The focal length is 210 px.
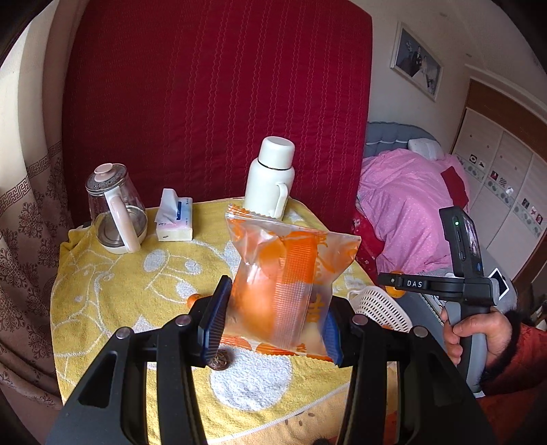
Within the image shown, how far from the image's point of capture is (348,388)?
0.296m

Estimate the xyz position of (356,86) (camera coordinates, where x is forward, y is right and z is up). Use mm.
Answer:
(1039, 542, 887)

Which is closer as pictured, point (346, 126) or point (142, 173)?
point (142, 173)

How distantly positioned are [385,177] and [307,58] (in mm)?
1000

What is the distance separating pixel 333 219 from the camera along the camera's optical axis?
1384 mm

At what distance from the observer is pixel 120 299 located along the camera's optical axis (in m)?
0.338

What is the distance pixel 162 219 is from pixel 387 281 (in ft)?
1.602

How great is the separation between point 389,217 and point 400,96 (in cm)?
136.5

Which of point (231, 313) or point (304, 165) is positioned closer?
point (231, 313)

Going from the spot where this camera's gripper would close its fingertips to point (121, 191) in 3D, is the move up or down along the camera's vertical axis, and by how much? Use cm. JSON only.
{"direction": "up", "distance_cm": 10.9}

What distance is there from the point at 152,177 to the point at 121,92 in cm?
44.6

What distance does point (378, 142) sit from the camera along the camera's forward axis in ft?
4.964

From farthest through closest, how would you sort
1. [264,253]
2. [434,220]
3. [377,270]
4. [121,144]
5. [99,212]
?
1. [377,270]
2. [434,220]
3. [121,144]
4. [99,212]
5. [264,253]

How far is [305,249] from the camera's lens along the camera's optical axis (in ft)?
0.328

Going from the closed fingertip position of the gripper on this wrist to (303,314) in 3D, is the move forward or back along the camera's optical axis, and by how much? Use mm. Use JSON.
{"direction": "back", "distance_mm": 35}

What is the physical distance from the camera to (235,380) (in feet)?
0.952

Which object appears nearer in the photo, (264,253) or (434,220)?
(264,253)

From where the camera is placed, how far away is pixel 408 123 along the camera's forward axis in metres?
1.683

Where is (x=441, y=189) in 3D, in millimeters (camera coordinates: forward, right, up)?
(1177, 1274, 274)

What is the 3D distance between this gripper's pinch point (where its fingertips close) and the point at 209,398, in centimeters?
29.8

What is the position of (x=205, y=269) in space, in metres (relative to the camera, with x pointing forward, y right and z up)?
(0.452, -0.147, -0.098)

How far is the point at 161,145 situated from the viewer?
807 millimetres

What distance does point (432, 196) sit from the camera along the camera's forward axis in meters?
1.086

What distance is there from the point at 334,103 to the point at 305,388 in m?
1.296

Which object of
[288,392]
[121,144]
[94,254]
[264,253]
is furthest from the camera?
[121,144]

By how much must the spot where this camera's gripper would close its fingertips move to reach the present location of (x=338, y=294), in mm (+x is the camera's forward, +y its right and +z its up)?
(349, 166, -132)

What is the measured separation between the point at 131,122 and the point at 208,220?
2.087 feet
